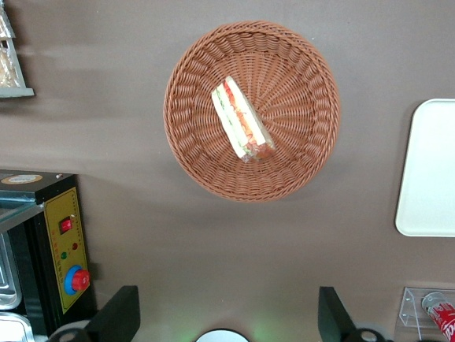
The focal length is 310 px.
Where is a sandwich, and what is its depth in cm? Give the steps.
Position in the image: (249, 137)
Opposite edges: (225, 130), (255, 112)
Apparent span = √((255 − 225)² + (130 − 112)²) = 35 px
Actual span ≈ 5.4 cm
Distance = focal length × actual span / apparent span = 310 × 5.4 / 35 = 47.8 cm
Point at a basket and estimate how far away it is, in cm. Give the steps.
Position in the image: (284, 76)
Opposite edges: (251, 21), (251, 201)
Apparent span = 201 − 21 = 180 px
Actual span ≈ 28.9 cm
Distance = focal length × actual span / apparent span = 310 × 28.9 / 180 = 49.8 cm
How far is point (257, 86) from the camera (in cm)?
53.1
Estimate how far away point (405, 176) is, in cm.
57.9
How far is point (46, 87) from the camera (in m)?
0.554
